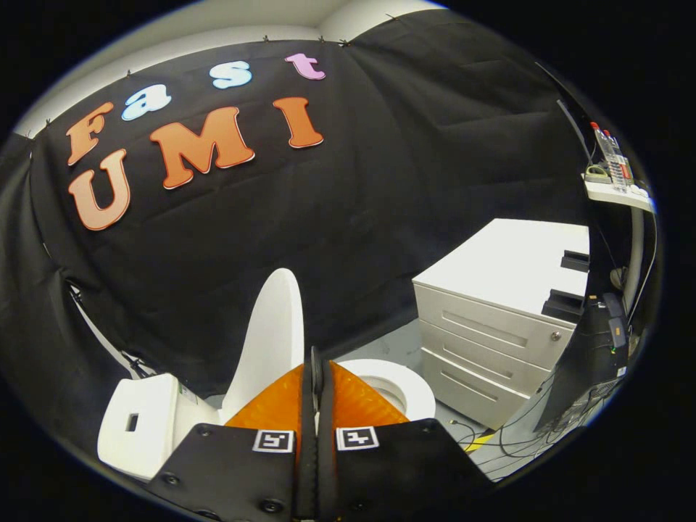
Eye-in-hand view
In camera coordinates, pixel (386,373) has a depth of 58 centimetres.
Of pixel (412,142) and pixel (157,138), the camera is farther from pixel (412,142).
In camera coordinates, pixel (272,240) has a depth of 105 centimetres.
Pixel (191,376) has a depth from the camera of 109 centimetres.
